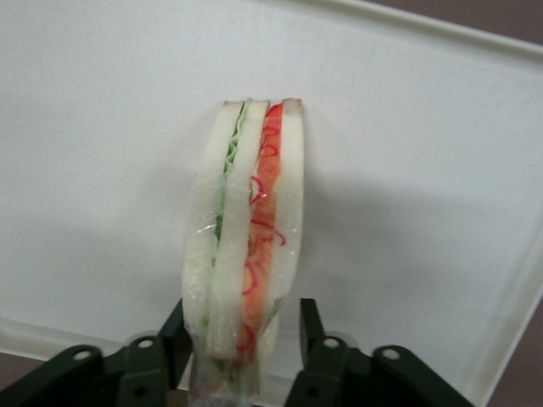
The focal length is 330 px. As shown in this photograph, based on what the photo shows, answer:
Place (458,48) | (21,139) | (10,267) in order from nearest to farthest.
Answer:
(458,48)
(21,139)
(10,267)

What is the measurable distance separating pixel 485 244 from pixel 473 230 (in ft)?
0.044

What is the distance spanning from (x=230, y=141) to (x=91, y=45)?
10.5 centimetres

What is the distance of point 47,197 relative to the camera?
210 millimetres

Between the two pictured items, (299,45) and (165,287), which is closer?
(299,45)

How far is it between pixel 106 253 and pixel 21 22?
14.1cm

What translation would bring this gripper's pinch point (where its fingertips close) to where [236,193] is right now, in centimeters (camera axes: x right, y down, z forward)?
(-0.4, -5.8, -2.4)

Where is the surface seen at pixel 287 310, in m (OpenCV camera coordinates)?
(0.009, 0.071, 0.226)

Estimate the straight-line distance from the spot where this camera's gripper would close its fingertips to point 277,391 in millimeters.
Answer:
118

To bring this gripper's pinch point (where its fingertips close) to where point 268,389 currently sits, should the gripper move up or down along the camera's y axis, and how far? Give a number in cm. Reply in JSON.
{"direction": "down", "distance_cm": 8.3}

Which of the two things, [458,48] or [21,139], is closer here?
[458,48]

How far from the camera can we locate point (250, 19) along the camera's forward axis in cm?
17.9

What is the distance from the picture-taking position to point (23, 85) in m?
0.192

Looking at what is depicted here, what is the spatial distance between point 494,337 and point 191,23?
27.9 centimetres

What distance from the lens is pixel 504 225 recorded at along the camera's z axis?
20.5 centimetres

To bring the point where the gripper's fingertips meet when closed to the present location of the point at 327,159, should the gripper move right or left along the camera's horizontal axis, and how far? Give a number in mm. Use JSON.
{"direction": "right", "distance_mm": 44}

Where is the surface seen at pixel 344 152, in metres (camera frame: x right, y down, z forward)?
(0.042, -0.033, 0.196)

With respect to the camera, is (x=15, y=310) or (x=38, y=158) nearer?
(x=38, y=158)

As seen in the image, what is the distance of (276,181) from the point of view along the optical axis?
5.59 inches

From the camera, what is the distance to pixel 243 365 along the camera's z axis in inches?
4.94

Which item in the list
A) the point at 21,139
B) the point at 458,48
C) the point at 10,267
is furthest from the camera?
the point at 10,267

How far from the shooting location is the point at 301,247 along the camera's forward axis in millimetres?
213

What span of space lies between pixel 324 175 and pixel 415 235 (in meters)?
0.070

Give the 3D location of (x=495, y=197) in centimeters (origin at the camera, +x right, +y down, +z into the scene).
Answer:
(13.6, -0.6, 20.0)

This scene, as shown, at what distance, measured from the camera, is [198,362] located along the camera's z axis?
5.00 inches

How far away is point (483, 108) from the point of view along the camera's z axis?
0.613 feet

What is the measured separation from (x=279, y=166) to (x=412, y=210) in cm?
10.4
